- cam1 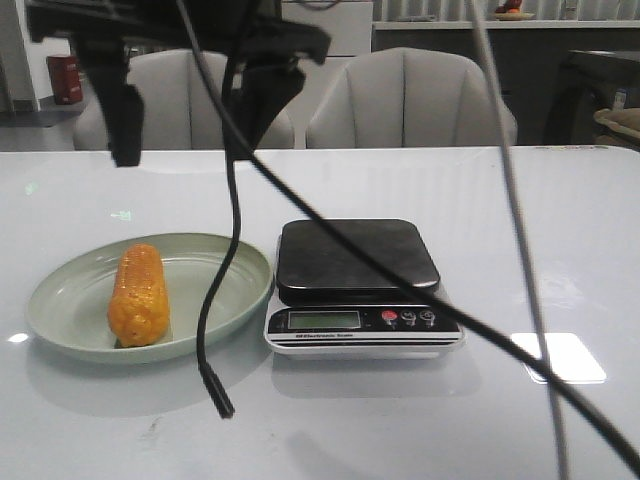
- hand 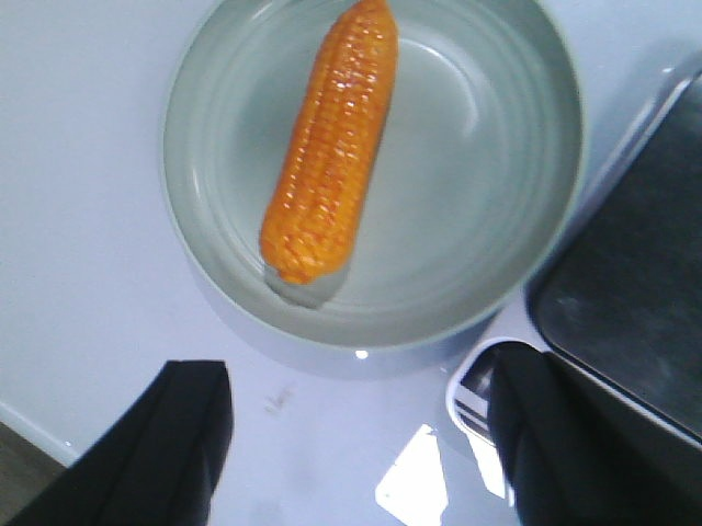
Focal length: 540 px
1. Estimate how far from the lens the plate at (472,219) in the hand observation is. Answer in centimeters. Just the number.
26.4
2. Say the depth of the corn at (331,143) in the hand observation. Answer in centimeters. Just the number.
23.2
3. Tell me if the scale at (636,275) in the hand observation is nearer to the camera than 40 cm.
yes
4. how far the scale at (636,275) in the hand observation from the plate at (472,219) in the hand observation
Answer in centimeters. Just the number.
7.5
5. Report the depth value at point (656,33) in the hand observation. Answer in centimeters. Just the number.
25.9
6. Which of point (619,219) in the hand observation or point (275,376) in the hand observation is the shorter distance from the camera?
point (619,219) in the hand observation
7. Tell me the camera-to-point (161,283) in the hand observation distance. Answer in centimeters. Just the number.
29.0
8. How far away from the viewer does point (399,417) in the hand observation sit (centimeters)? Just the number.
27.8
